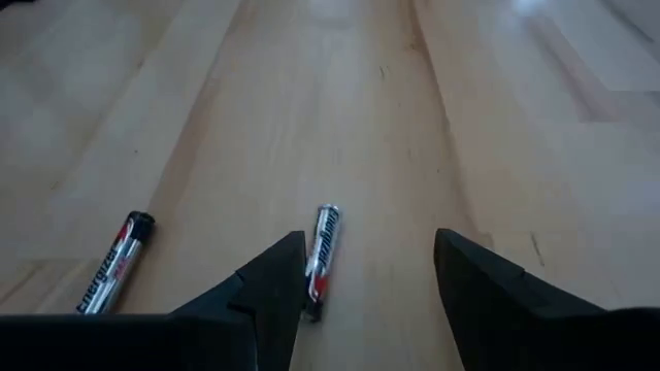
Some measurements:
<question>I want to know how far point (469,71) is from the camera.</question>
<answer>About 19.9 cm from the camera.</answer>
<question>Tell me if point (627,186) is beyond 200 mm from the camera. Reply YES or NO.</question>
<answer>NO</answer>
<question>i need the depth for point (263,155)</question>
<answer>Around 16.1 cm.</answer>
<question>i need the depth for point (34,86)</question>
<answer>Its depth is about 20.3 cm.</answer>
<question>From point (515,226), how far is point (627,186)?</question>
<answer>Roughly 5.8 cm.</answer>
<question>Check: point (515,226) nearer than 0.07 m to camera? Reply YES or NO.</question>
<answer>NO</answer>
